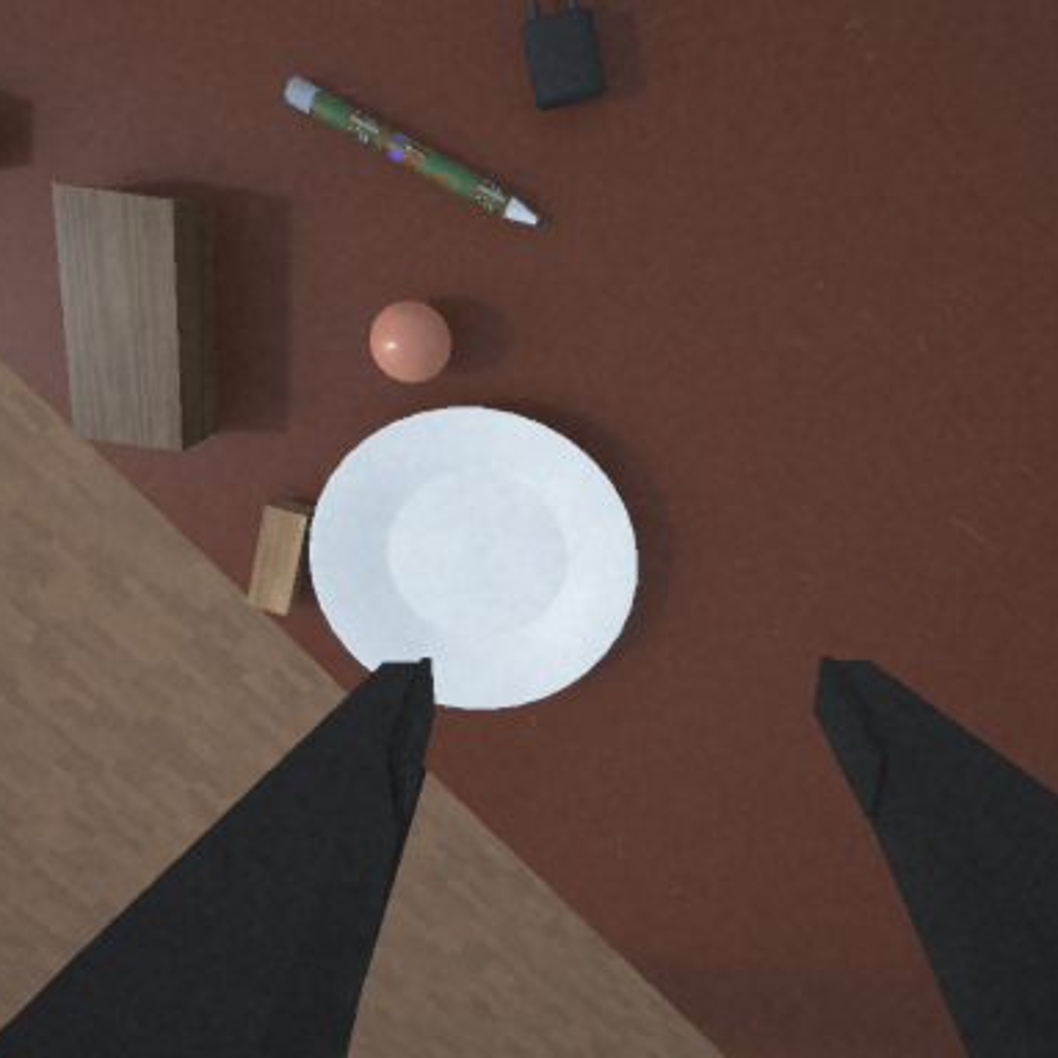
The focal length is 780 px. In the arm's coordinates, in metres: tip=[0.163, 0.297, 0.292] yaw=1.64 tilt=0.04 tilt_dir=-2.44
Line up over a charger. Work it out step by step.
Charger: at (562, 56)
Where the gripper would land: (596, 364)
Error right in the image ≈ -0.019 m
Error up in the image ≈ 0.149 m
Image right, in the arm's axes = (cos(yaw), sin(yaw)) = (cos(1.64), sin(1.64)) = (-0.069, 0.998)
Image up, in the arm's axes = (-sin(yaw), cos(yaw)) = (-0.998, -0.069)
Move = error right × image right + error up × image up = -0.019 × (-0.069, 0.998) + 0.149 × (-0.998, -0.069) = (-0.147, -0.029) m
Goal = tip + move = (0.163, 0.297) + (-0.147, -0.029) = (0.016, 0.268) m
Distance to move = √((-0.147)² + (-0.029)²) = 0.150 m
Lined up to begin with (within 0.02 m)? 0.150 ≥ 0.02, so no
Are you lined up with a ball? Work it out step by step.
Ball: at (410, 341)
Where the gripper would land: (596, 364)
Error right in the image ≈ -0.096 m
Error up in the image ≈ 0.018 m
Image right, in the arm's axes = (cos(yaw), sin(yaw)) = (cos(1.64), sin(1.64)) = (-0.069, 0.998)
Image up, in the arm's axes = (-sin(yaw), cos(yaw)) = (-0.998, -0.069)
Move = error right × image right + error up × image up = -0.096 × (-0.069, 0.998) + 0.018 × (-0.998, -0.069) = (-0.011, -0.097) m
Goal = tip + move = (0.163, 0.297) + (-0.011, -0.097) = (0.152, 0.200) m
Distance to move = √((-0.011)² + (-0.097)²) = 0.098 m
Lined up (within 0.02 m)? 0.098 ≥ 0.02, so no
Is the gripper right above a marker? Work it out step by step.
Marker: at (407, 150)
Where the gripper would land: (596, 364)
Error right in the image ≈ -0.098 m
Error up in the image ≈ 0.109 m
Image right, in the arm's axes = (cos(yaw), sin(yaw)) = (cos(1.64), sin(1.64)) = (-0.069, 0.998)
Image up, in the arm's axes = (-sin(yaw), cos(yaw)) = (-0.998, -0.069)
Move = error right × image right + error up × image up = -0.098 × (-0.069, 0.998) + 0.109 × (-0.998, -0.069) = (-0.102, -0.105) m
Goal = tip + move = (0.163, 0.297) + (-0.102, -0.105) = (0.061, 0.192) m
Distance to move = √((-0.102)² + (-0.105)²) = 0.146 m
Lined up (within 0.02 m)? 0.146 ≥ 0.02, so no
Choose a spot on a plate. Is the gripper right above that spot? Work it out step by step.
Plate: at (473, 556)
Where the gripper would land: (596, 364)
Error right in the image ≈ -0.074 m
Error up in the image ≈ -0.118 m
Image right, in the arm's axes = (cos(yaw), sin(yaw)) = (cos(1.64), sin(1.64)) = (-0.069, 0.998)
Image up, in the arm's axes = (-sin(yaw), cos(yaw)) = (-0.998, -0.069)
Move = error right × image right + error up × image up = -0.074 × (-0.069, 0.998) + (-0.118) × (-0.998, -0.069) = (0.123, -0.066) m
Goal = tip + move = (0.163, 0.297) + (0.123, -0.066) = (0.286, 0.231) m
Distance to move = √(0.123² + (-0.066)²) = 0.140 m
Lined up (within 0.02 m)? 0.140 ≥ 0.02, so no
